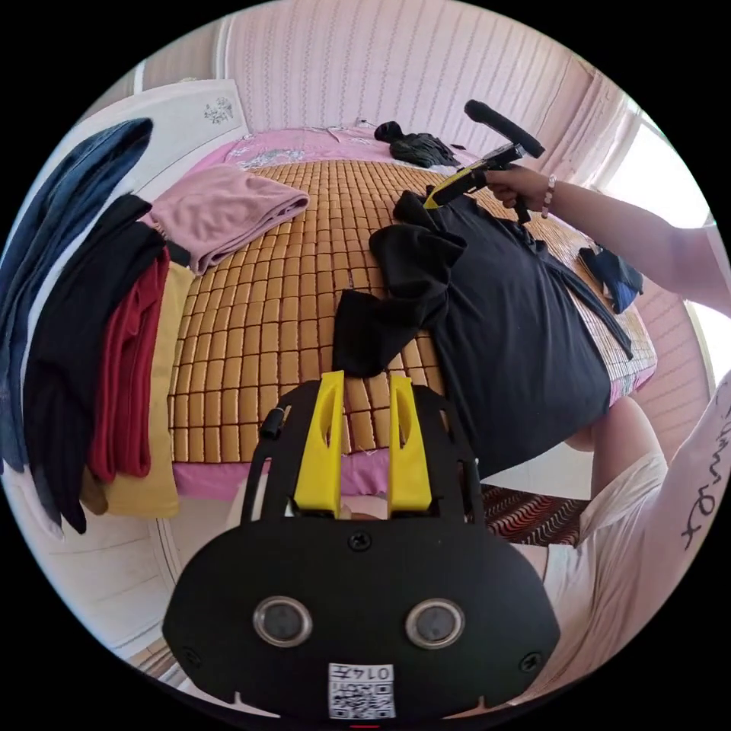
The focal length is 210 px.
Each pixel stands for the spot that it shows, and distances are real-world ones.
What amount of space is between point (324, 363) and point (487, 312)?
27.5 centimetres

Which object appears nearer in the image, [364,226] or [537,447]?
[537,447]

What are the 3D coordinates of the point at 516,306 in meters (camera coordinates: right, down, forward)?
(0.282, -0.127, 0.340)

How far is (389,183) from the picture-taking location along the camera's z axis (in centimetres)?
48.9

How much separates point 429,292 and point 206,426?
1.151 feet

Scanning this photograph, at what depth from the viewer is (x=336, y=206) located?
0.401 meters

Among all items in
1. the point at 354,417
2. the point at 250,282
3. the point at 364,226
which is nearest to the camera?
the point at 354,417

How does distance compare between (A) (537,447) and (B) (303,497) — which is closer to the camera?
(B) (303,497)

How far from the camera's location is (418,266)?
32.5cm

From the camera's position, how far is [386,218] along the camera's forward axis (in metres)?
0.400

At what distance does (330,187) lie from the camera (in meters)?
0.444

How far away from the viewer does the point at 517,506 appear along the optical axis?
1.367ft

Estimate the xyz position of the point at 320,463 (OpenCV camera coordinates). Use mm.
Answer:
(-17, 32, 71)

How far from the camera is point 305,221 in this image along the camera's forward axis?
1.222 feet

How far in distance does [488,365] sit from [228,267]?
459 millimetres

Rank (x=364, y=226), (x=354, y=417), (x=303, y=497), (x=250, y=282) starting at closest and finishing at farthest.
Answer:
(x=303, y=497) < (x=354, y=417) < (x=250, y=282) < (x=364, y=226)

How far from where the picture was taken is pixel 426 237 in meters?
0.323

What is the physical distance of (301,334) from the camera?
27.4 centimetres

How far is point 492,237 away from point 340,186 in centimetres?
42.8

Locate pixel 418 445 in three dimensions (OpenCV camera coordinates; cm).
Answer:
(1.9, 2.8, 7.8)

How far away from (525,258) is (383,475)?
60.7cm

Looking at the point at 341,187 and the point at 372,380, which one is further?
the point at 341,187

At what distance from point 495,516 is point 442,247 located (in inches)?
24.69
